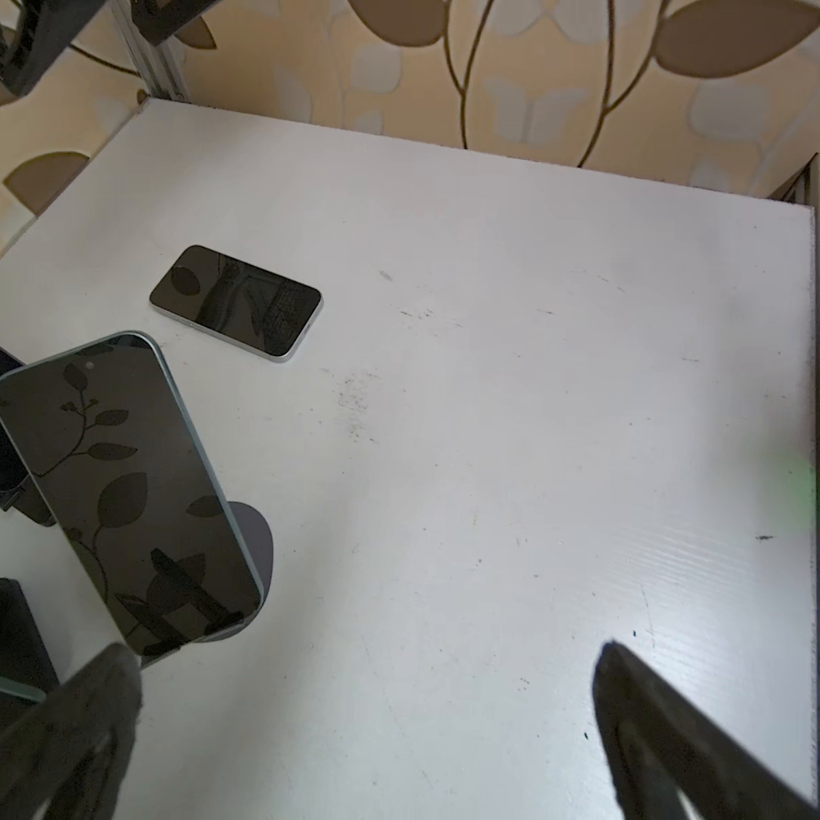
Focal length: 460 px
**Suppose a robot must pull the dark phone located at 93,414, not push it, so it ends up further off-centre in the image. Which side of the dark phone located at 93,414 should the gripper hold, left or right?**
Left

**Would the horizontal pixel coordinate of the centre be smaller than that of the dark phone located at 93,414?**
No

